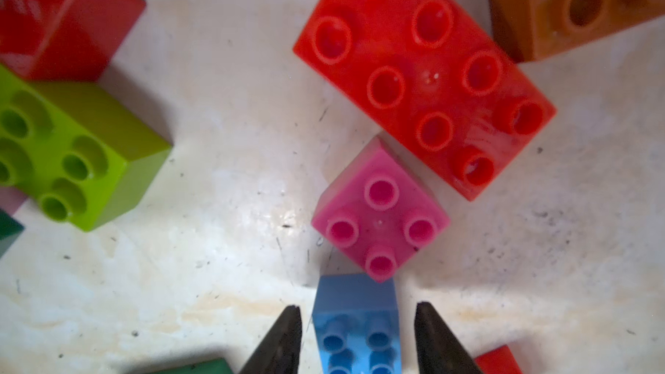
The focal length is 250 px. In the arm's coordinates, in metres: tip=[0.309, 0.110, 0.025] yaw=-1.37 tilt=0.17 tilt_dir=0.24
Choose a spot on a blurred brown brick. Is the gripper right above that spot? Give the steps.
Blurred brown brick: at (579, 10)
Where the gripper would land: (356, 327)
Error right in the picture ≈ 0.051 m
Error up in the picture ≈ 0.096 m
Picture right, in the arm's axes = (cos(yaw), sin(yaw)) = (cos(-1.37), sin(-1.37)) = (0.199, -0.980)
Picture up, in the arm's axes = (-sin(yaw), cos(yaw)) = (0.980, 0.199)
Move = error right × picture right + error up × picture up = 0.051 × (0.199, -0.980) + 0.096 × (0.980, 0.199) = (0.104, -0.031) m
New position = tip + move = (0.309, 0.110) + (0.104, -0.031) = (0.413, 0.079) m
Length of the move = √(0.104² + (-0.031)²) = 0.109 m
Lined up (within 0.02 m)? 0.109 ≥ 0.02, so no
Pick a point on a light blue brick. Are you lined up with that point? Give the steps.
Light blue brick: at (357, 347)
Where the gripper would land: (356, 327)
Error right in the picture ≈ 0.000 m
Error up in the picture ≈ -0.003 m
Picture right, in the arm's axes = (cos(yaw), sin(yaw)) = (cos(-1.37), sin(-1.37)) = (0.199, -0.980)
Picture up, in the arm's axes = (-sin(yaw), cos(yaw)) = (0.980, 0.199)
Move = error right × picture right + error up × picture up = 0.000 × (0.199, -0.980) + (-0.003) × (0.980, 0.199) = (-0.003, -0.001) m
New position = tip + move = (0.309, 0.110) + (-0.003, -0.001) = (0.306, 0.109) m
Length of the move = √((-0.003)² + (-0.001)²) = 0.003 m
Lined up (within 0.02 m)? 0.003 < 0.02, so yes
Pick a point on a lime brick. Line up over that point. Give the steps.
Lime brick: at (72, 151)
Where the gripper would land: (356, 327)
Error right in the picture ≈ -0.078 m
Error up in the picture ≈ 0.064 m
Picture right, in the arm's axes = (cos(yaw), sin(yaw)) = (cos(-1.37), sin(-1.37)) = (0.199, -0.980)
Picture up, in the arm's axes = (-sin(yaw), cos(yaw)) = (0.980, 0.199)
Move = error right × picture right + error up × picture up = -0.078 × (0.199, -0.980) + 0.064 × (0.980, 0.199) = (0.047, 0.089) m
New position = tip + move = (0.309, 0.110) + (0.047, 0.089) = (0.356, 0.199) m
Length of the move = √(0.047² + 0.089²) = 0.101 m
Lined up to begin with (within 0.02 m)? 0.101 ≥ 0.02, so no
